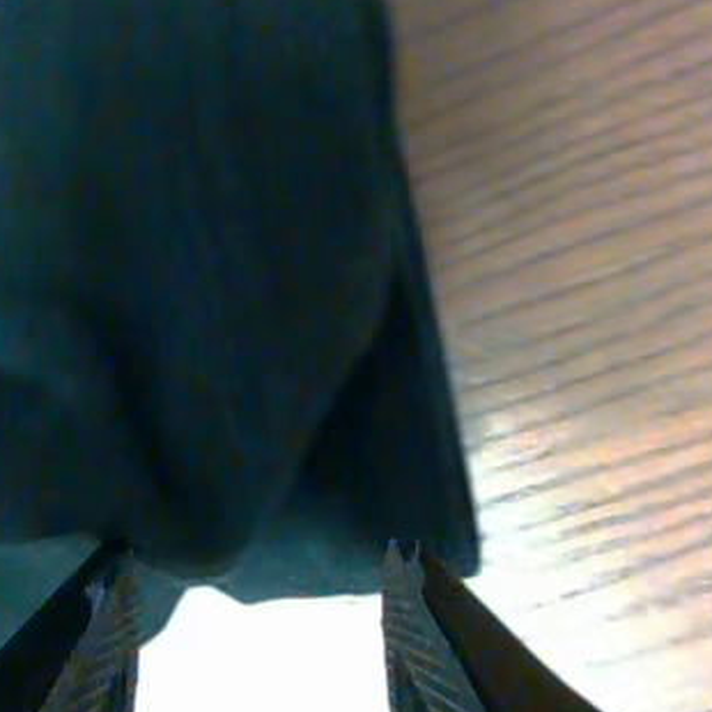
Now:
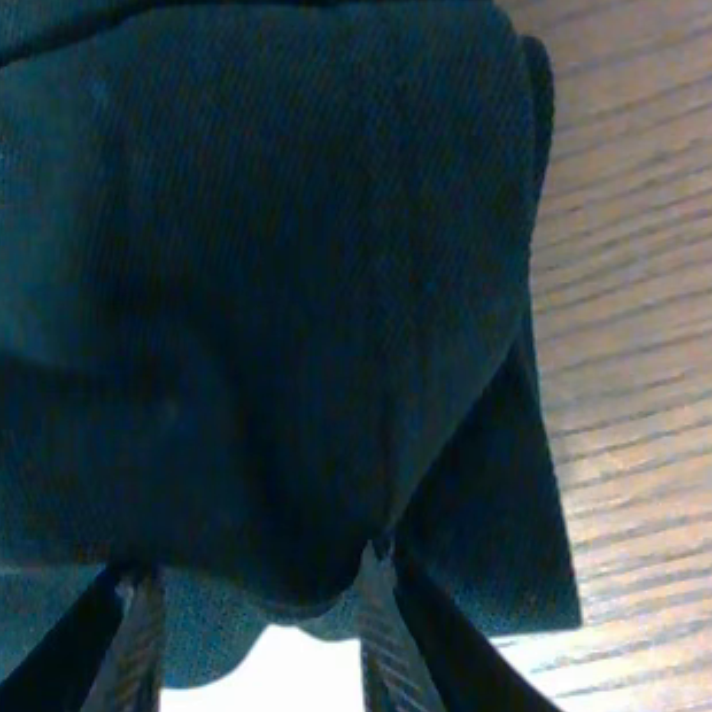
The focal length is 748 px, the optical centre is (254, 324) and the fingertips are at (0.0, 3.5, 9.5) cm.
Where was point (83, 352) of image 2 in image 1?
out of view
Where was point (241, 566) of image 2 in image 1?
[148, 537]
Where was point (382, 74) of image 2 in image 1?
[218, 42]
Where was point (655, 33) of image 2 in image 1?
out of view
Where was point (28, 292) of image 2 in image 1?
out of view
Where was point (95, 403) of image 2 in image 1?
out of view
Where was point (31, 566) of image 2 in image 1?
out of view
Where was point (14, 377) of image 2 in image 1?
out of view
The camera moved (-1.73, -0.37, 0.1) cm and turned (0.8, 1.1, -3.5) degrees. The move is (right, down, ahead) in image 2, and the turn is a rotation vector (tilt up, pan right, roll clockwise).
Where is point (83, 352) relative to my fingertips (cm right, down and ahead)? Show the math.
Match in image 1: out of view, so can't triangulate
Depth: about 9.9 cm
Right of the camera = (x - centre x) * depth / focal length = (83 - 254) * 9.9 / 748 = -2.3 cm
Down from the camera = (y - centre y) * depth / focal length = (352 - 324) * 9.9 / 748 = 0.4 cm
Offset = (right, down, depth) - fingertips = (-2.3, 0.4, 9.9) - (0.0, 3.5, 9.5) = (-2.3, -3.1, 0.4) cm
Between the fingers? no
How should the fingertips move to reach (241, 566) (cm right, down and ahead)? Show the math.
Match in image 1: (148, 537)
Lens distortion: small
With the camera's turn undone = (148, 537) rotated by (-0.8, -1.1, 3.5) degrees = (120, 542)
Parallax in x = 120 - 241 = -121 px
Pixels from centre = 120 - 254 = -134 px
Depth = (focal length * move right - pixels from centre * move ahead) / parallax = (748 * (-1.73) - (-134) * 0.1) / (-121) = (-1294.04 - (-13.4)) / (-121) = -1280.64 / (-121) = 10.6 cm
Right of the camera = (x - centre x) * depth / focal length = (241 - 254) * 10.6 / 748 = -0.2 cm
Down from the camera = (y - centre y) * depth / focal length = (566 - 324) * 10.6 / 748 = 3.4 cm
Offset = (right, down, depth) - fingertips = (-0.2, 3.4, 10.6) - (0.0, 3.5, 9.5) = (-0.2, -0.1, 1.1) cm
Between the fingers? maybe
